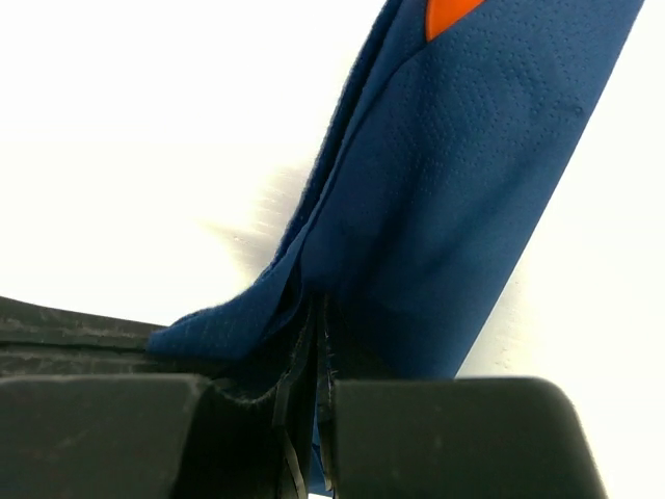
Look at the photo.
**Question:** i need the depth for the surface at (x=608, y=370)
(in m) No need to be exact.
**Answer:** about 0.12 m

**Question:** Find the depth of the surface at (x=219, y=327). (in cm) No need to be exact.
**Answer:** about 9 cm

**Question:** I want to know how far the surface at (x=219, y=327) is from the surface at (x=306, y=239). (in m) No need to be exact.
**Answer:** about 0.04 m

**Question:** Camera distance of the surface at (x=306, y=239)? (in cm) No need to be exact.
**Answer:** about 12 cm

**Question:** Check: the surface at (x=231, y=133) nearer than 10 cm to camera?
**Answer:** no

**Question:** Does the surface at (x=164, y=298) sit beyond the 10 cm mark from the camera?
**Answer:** yes

